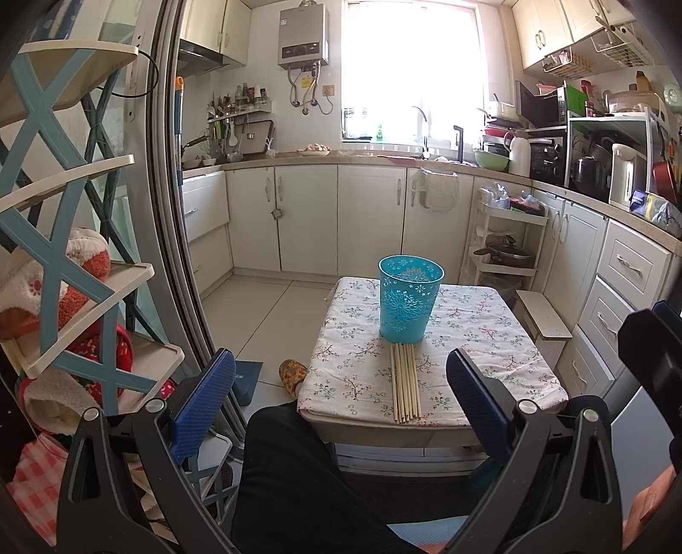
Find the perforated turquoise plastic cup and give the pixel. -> 409,298
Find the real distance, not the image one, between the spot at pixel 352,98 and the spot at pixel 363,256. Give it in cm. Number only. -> 119.0
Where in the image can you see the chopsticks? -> 406,382
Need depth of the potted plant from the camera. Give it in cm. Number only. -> not in view
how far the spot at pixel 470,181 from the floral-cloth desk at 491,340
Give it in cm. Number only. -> 99.7
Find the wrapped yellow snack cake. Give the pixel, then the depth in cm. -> wrapped yellow snack cake not found
